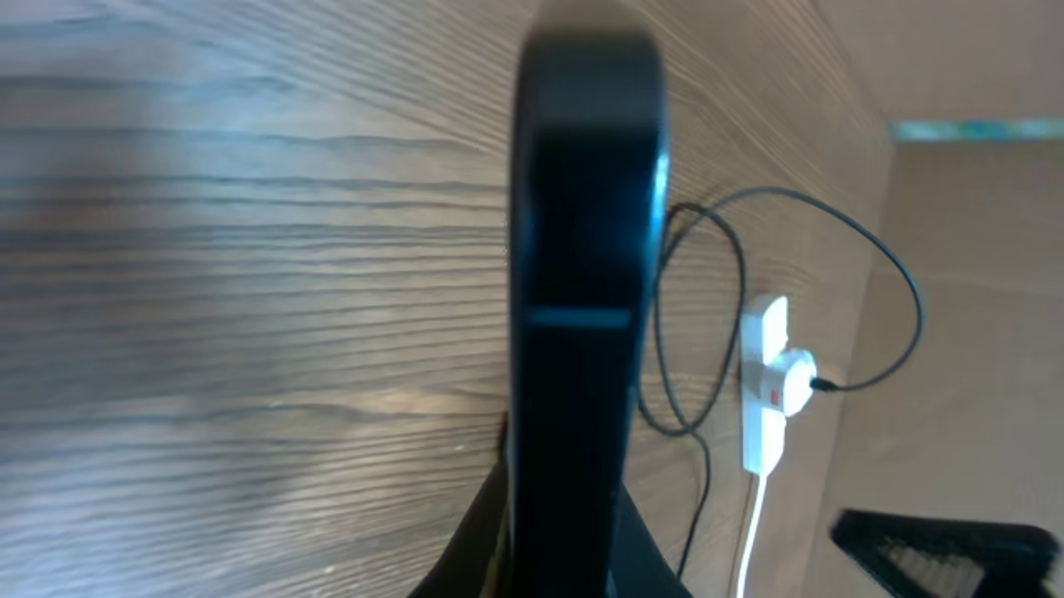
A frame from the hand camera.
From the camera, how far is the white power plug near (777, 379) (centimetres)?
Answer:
51.8cm.
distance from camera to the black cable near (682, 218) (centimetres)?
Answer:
41.6cm.
